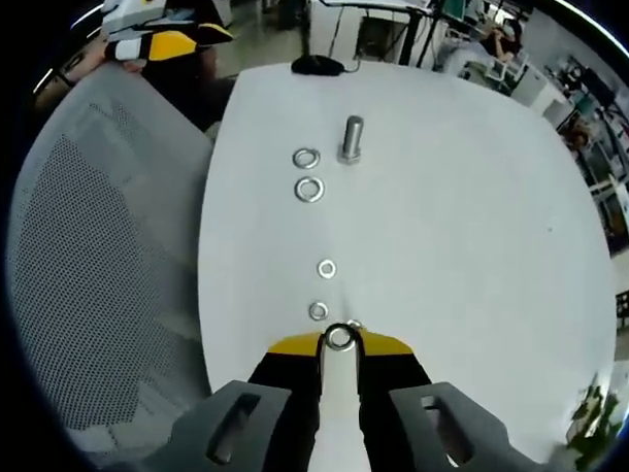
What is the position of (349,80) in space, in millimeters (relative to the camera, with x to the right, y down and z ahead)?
(63, -316, 357)

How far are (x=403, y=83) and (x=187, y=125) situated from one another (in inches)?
16.95

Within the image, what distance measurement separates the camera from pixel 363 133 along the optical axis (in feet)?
0.971

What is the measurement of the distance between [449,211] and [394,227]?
88mm

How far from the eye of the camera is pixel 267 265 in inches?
9.00

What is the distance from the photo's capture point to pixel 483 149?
29.6 centimetres

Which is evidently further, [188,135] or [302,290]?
[188,135]

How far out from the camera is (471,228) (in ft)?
0.785

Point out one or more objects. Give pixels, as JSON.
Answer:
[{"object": "washer", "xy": [339, 338]}]

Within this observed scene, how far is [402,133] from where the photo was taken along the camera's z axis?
29.9 centimetres

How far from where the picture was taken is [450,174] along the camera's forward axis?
0.887 feet

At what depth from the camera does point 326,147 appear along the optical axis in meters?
0.285

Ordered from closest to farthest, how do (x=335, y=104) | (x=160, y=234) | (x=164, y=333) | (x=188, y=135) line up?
(x=164, y=333) → (x=160, y=234) → (x=188, y=135) → (x=335, y=104)

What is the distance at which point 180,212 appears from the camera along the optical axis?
0.247m

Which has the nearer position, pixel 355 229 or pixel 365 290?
pixel 365 290

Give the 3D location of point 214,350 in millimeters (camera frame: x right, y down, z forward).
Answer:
(-110, 123, 195)

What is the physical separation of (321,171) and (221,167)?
0.143m

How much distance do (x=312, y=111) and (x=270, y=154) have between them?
111 millimetres
